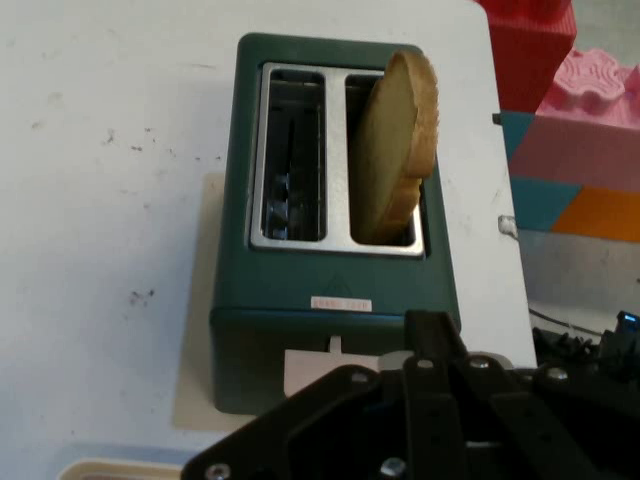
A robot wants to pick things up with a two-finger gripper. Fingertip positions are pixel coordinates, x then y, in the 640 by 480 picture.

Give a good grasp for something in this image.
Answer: [[372, 121], [443, 125]]

